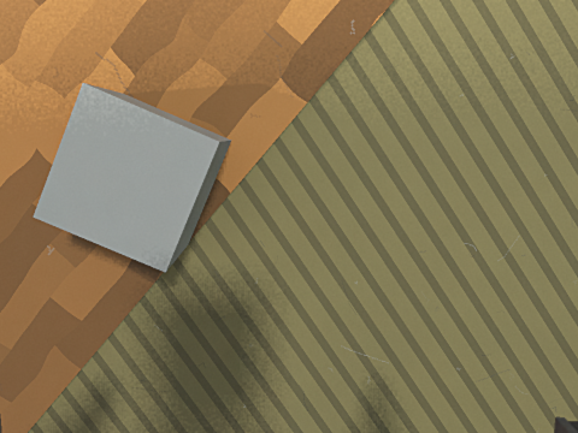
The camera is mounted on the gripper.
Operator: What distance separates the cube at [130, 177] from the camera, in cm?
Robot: Roughly 14.6 cm.
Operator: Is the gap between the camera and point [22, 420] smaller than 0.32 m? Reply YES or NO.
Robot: YES
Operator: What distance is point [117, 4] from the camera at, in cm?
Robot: Around 17.6 cm.
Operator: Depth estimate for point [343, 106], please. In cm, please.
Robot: That's 18.4 cm.
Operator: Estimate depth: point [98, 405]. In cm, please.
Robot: That's 19.8 cm.
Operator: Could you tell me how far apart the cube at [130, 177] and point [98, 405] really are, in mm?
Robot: Close to 98 mm.
